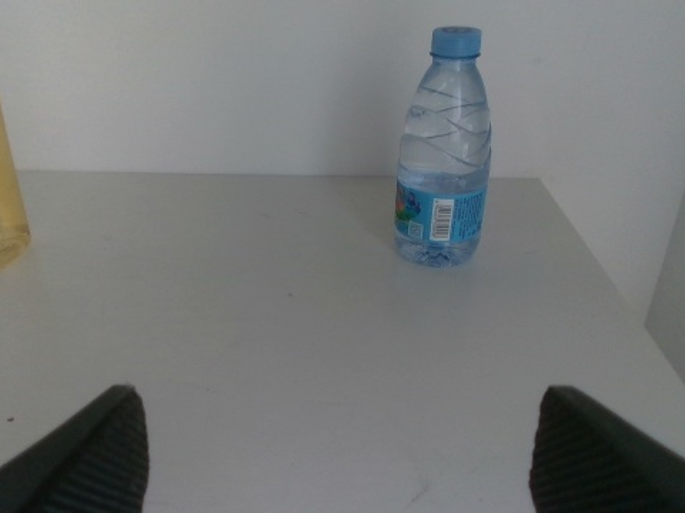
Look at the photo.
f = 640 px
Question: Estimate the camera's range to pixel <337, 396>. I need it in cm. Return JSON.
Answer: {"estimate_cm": 36.2}

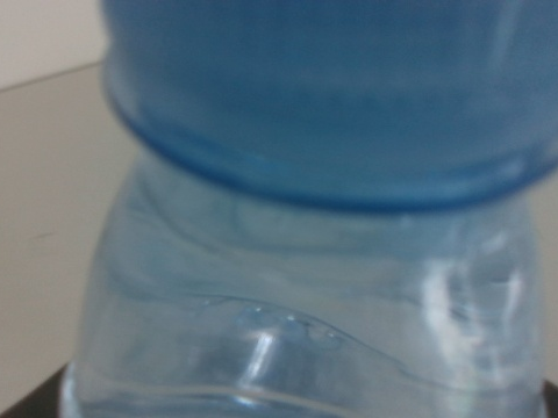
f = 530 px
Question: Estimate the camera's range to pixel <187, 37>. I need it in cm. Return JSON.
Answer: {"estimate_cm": 35.0}

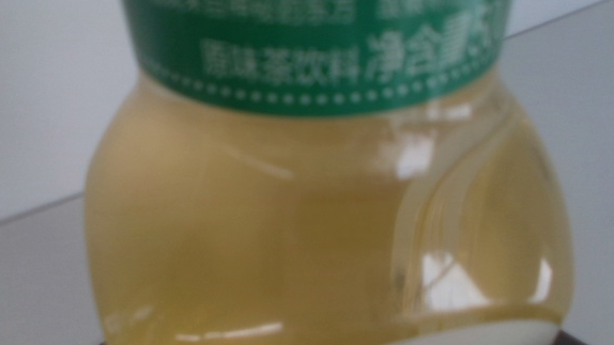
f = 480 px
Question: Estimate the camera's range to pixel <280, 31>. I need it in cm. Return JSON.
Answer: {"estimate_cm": 28.3}

